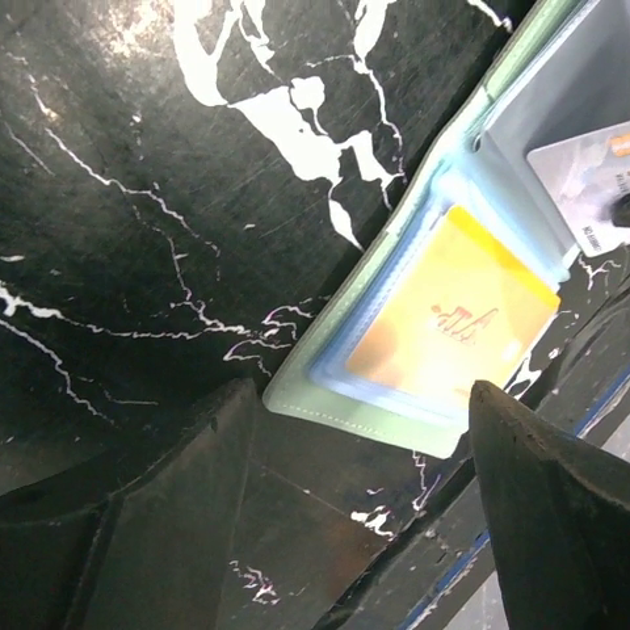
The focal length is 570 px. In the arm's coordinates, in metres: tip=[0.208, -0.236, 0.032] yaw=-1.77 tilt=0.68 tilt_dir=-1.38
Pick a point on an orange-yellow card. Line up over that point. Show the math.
Orange-yellow card: pixel (458, 324)
Spot straight below the gripper: (328, 361)
Offset right in the picture ≈ 0.046 m
Offset up in the picture ≈ -0.005 m, ignoring height (the point only appears above the landing spot because of the viewpoint)
Picture right, in the arm's axes = (cos(yaw), sin(yaw)) = (cos(-1.77), sin(-1.77)) = (-0.198, -0.980)
Picture up, in the arm's axes = (-sin(yaw), cos(yaw)) = (0.980, -0.198)
Move = offset right × picture right + offset up × picture up = 0.046 × (-0.198, -0.980) + (-0.005) × (0.980, -0.198) = (-0.014, -0.044) m
Target = tip + move = (0.208, -0.236) + (-0.014, -0.044) = (0.194, -0.280) m
Distance to move = √((-0.014)² + (-0.044)²) = 0.046 m
Lined up already (within 0.02 m)? 0.046 ≥ 0.02, so no
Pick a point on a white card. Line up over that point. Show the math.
White card: pixel (613, 160)
Spot straight below the gripper: (328, 361)
Offset right in the picture ≈ 0.092 m
Offset up in the picture ≈ 0.042 m
Picture right, in the arm's axes = (cos(yaw), sin(yaw)) = (cos(-1.77), sin(-1.77)) = (-0.198, -0.980)
Picture up, in the arm's axes = (-sin(yaw), cos(yaw)) = (0.980, -0.198)
Move = offset right × picture right + offset up × picture up = 0.092 × (-0.198, -0.980) + 0.042 × (0.980, -0.198) = (0.023, -0.098) m
Target = tip + move = (0.208, -0.236) + (0.023, -0.098) = (0.231, -0.334) m
Distance to move = √(0.023² + (-0.098)²) = 0.101 m
Lined up already (within 0.02 m)? 0.101 ≥ 0.02, so no
